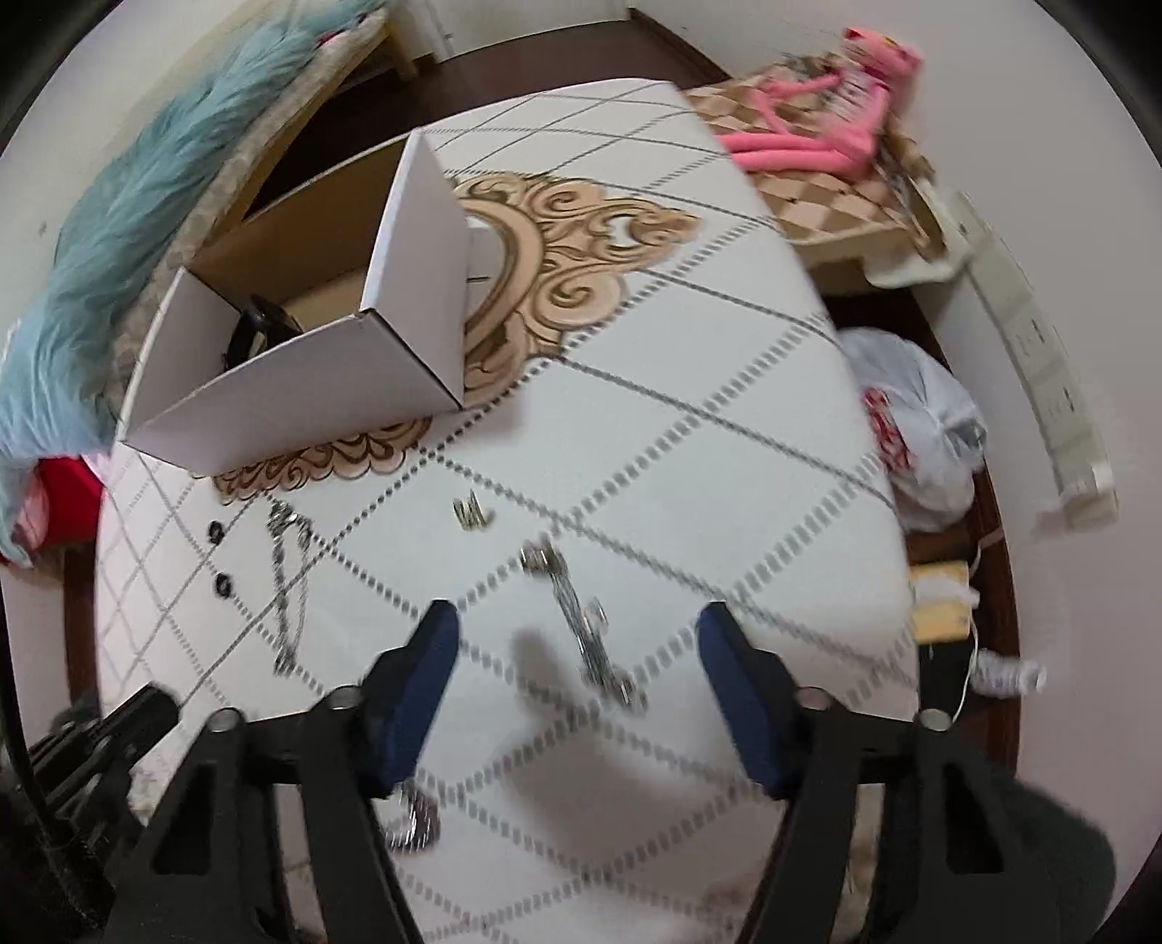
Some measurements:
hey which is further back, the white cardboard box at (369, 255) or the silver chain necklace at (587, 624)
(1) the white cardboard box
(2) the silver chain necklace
(1)
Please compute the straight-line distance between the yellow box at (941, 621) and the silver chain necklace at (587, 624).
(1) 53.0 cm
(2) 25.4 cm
(1)
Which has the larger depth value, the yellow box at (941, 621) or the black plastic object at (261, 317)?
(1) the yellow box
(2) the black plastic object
(1)
